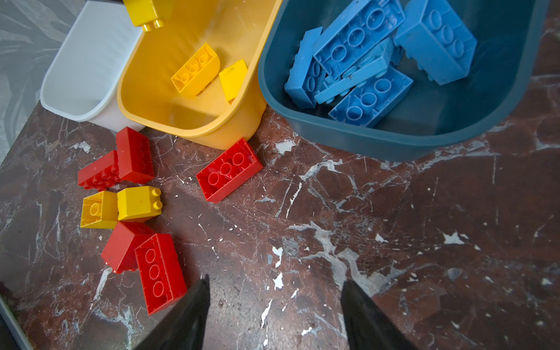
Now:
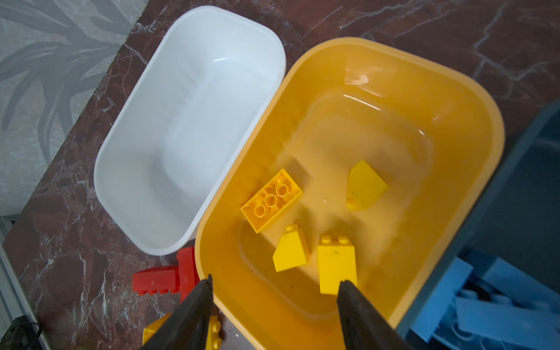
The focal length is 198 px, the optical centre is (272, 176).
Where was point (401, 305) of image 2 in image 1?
[260, 42]
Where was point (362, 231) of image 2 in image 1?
hidden
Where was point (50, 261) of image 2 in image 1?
[8, 221]
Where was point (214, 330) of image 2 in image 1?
[154, 193]
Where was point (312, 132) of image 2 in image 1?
[220, 25]
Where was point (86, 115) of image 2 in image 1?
hidden
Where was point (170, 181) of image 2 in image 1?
hidden
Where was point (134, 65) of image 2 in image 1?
hidden
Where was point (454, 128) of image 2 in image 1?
out of view
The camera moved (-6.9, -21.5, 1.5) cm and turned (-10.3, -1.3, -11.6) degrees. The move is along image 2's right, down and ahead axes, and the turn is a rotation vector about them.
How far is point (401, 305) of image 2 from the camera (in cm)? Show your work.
Same point in image 1: (260, 42)
Lens distortion: small, but non-square pixels can throw off triangulation
Estimated depth ≈ 13.1 cm
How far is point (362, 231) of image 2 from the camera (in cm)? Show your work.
Same point in image 1: hidden, so can't triangulate
Estimated depth ≈ 20.1 cm
